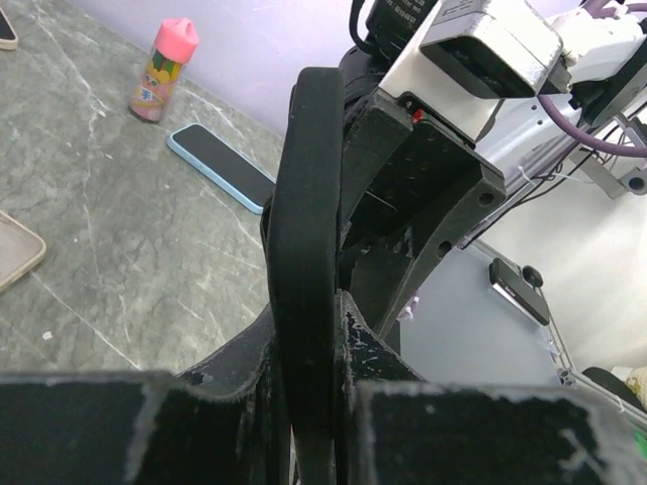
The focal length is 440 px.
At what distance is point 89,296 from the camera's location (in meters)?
0.369

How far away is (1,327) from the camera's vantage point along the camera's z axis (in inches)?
12.47

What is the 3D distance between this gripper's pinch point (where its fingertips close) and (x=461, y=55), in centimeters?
11.5

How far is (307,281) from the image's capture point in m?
0.074

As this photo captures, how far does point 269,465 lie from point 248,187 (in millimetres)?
518

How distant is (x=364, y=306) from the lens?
0.234 metres

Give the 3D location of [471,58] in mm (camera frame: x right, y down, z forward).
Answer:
(60, -75, 175)

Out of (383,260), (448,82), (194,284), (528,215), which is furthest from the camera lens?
(528,215)

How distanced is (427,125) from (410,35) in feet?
0.230

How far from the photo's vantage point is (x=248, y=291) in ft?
1.557

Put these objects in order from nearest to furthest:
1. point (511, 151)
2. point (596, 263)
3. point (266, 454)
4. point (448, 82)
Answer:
point (266, 454) → point (448, 82) → point (511, 151) → point (596, 263)

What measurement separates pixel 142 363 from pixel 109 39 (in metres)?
0.503

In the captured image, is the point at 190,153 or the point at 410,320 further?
the point at 410,320

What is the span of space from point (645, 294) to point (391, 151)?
1.410 metres

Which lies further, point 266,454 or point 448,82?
point 448,82

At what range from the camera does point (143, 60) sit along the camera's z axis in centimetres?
64.9

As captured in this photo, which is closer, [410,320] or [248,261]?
[248,261]

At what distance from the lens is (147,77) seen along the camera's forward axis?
524 millimetres

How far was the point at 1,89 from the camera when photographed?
0.460m

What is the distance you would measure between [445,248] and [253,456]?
181 mm

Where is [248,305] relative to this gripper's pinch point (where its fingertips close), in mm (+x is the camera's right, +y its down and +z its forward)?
(-77, 48, 313)

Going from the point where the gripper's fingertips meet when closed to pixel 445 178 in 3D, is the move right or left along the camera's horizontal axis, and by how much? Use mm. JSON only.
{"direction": "right", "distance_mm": 64}

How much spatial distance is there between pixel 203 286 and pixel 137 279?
6.4 cm

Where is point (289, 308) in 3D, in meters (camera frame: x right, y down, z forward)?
(-0.006, 0.012, 0.077)

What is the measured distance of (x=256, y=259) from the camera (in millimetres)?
515

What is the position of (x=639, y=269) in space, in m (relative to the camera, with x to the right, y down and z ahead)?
(0.875, 0.074, 1.172)

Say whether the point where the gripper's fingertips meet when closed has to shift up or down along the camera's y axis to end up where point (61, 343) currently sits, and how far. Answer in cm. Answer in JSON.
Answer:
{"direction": "down", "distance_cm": 5.8}
